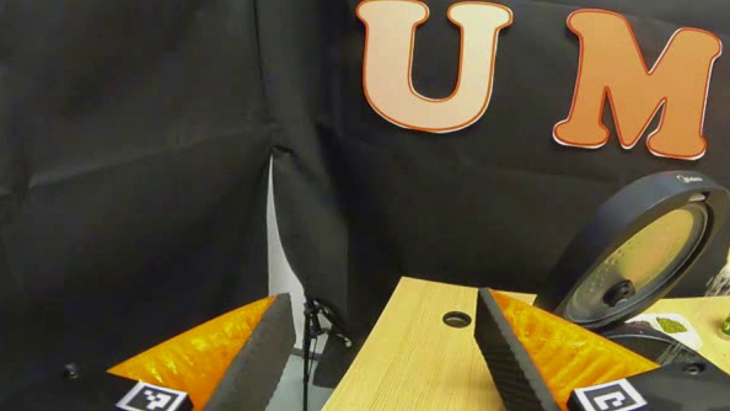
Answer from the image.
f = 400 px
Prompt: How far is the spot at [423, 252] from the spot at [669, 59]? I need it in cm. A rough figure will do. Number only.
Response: 78

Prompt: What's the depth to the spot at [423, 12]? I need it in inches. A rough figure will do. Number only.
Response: 28

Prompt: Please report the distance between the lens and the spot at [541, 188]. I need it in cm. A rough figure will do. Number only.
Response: 78

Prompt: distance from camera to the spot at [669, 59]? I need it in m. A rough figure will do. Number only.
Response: 0.57

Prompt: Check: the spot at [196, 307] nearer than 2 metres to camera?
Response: yes

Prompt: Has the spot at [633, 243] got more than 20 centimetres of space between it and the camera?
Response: yes

